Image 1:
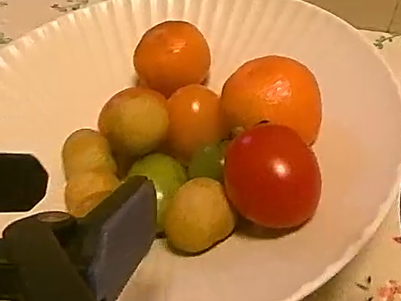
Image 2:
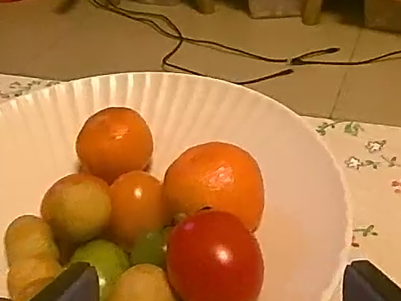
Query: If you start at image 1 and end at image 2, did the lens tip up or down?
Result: up
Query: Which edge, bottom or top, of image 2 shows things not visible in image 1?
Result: top
